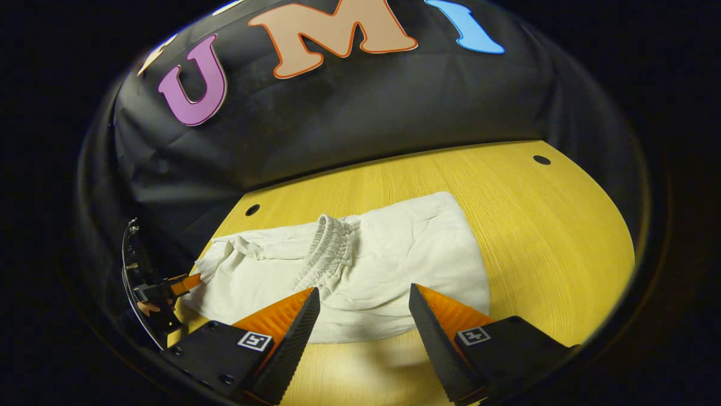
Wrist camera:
Give me the depth of the spot at 212,214. Answer in cm. No need to be exact.
~56 cm.
What is the distance between the camera and the spot at 509,268 (cm)? No need to be exact.
~19 cm.
Find the depth of the spot at 354,298. Answer in cm. No need to be exact.
~20 cm.
Tell me the distance from the viewpoint to the spot at 413,293. Answer in cm. No need to be exact.
~14 cm.
How far is the spot at 453,155 from me, looking through this camera (cm)? No need to be exact.
~48 cm.
Kindly provide the distance between the spot at 354,298 and the spot at 509,268. Answer in cm. No need to be exact.
~22 cm.
Looking at this photo, what's the depth of the spot at 402,348 (cm)? No need to be exact.
~16 cm.
From the viewpoint of this shot, is the spot at 505,301 under 10 cm away? (Y/N)
N.
